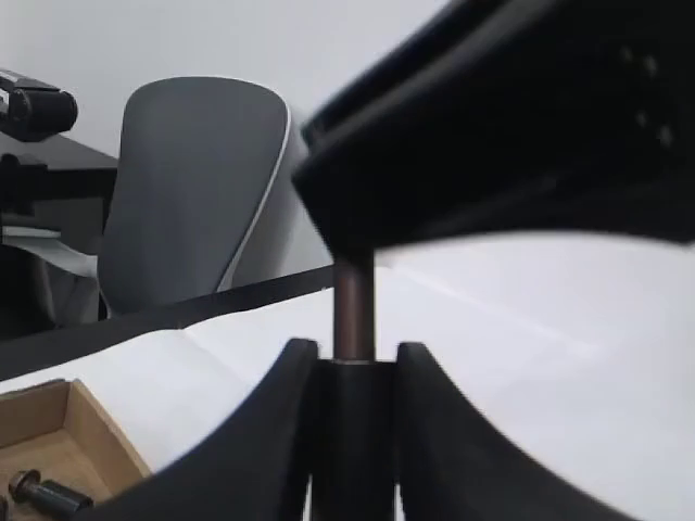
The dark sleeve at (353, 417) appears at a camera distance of 10 cm.
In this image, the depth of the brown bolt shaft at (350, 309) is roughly 11 cm.
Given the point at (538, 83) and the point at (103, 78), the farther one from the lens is the point at (103, 78).
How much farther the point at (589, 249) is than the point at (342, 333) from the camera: 58 cm.
